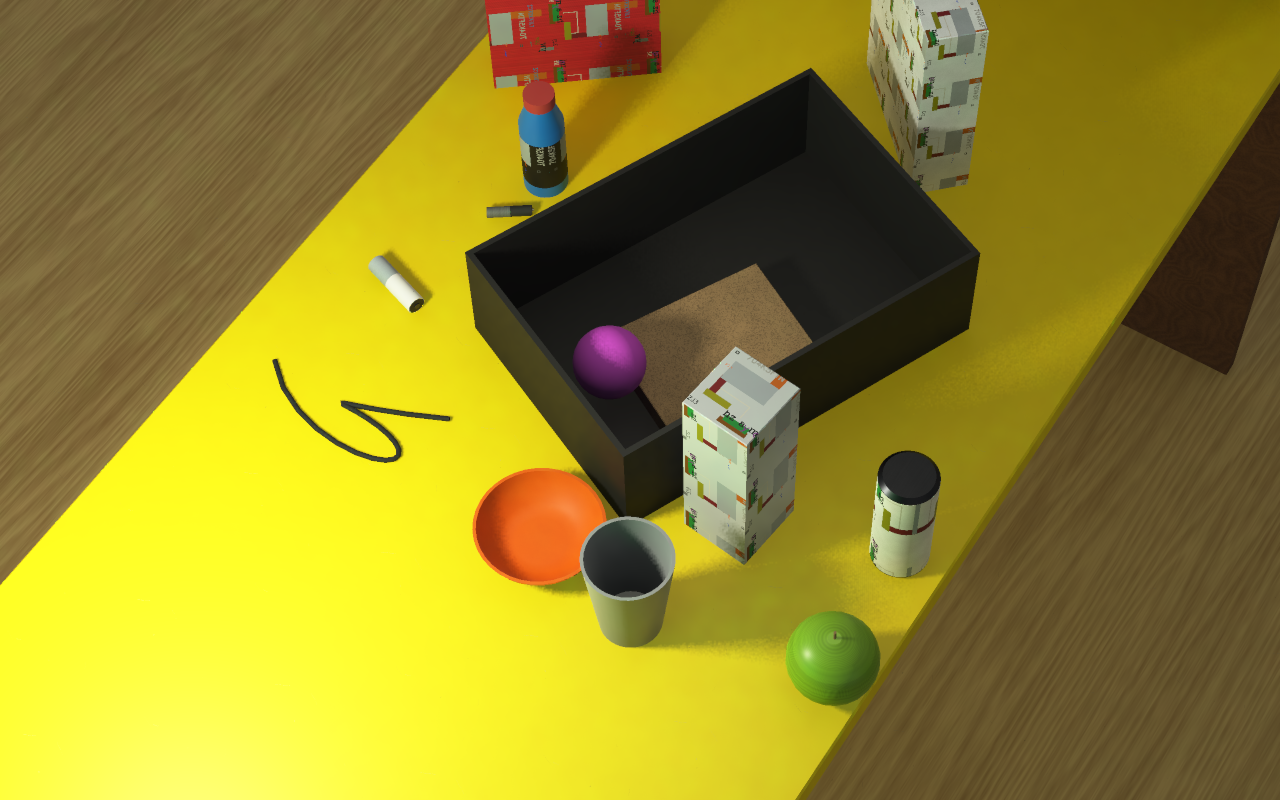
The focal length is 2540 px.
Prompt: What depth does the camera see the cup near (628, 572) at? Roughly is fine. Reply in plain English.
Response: 2.2 m.

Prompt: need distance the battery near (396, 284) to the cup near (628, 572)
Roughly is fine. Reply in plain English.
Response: It comes to 0.4 m.

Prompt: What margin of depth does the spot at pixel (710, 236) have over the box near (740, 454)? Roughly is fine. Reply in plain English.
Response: Something like 0.3 m.

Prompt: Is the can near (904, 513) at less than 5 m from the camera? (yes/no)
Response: Yes

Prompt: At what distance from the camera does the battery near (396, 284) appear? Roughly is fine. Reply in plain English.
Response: It's 2.4 m away.

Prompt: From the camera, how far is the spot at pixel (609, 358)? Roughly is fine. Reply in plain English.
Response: Its depth is about 2.3 m.

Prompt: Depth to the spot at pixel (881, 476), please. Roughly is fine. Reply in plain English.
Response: Maybe 2.1 m.

